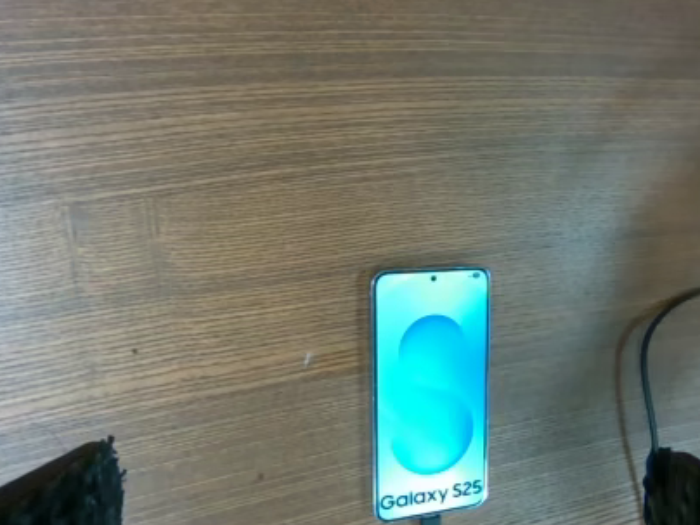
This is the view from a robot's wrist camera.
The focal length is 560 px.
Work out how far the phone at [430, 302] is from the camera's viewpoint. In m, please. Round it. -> About 0.31 m from the camera.
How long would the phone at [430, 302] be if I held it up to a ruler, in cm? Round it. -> It's about 14 cm long.
